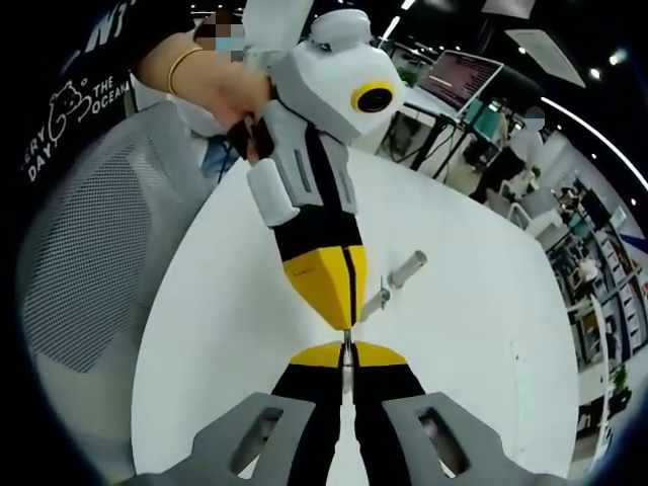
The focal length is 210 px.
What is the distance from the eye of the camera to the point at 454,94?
0.431 meters

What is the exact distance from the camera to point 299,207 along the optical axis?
9.5 cm

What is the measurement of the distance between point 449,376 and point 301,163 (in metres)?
0.299

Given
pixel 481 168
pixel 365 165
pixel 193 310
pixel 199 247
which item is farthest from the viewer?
pixel 481 168

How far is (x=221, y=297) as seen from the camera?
8.07 inches

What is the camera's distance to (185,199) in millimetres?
242

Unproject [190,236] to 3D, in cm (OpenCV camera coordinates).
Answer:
(-19.1, -1.4, 23.1)

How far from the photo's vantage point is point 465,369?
233 mm

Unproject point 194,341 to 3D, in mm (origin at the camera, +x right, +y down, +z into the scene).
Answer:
(-145, 96, 167)

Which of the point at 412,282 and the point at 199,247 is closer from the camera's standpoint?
the point at 199,247

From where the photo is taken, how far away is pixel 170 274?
0.637ft

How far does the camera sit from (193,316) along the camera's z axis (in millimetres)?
181

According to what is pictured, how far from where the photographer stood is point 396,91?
0.101 m

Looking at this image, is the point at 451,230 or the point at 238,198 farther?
the point at 451,230

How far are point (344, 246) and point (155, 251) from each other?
0.247m

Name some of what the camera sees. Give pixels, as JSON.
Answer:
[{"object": "thin silver cotter pin", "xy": [346, 372]}]

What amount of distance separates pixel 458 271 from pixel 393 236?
0.469ft

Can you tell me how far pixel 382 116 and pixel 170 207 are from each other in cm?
27.1
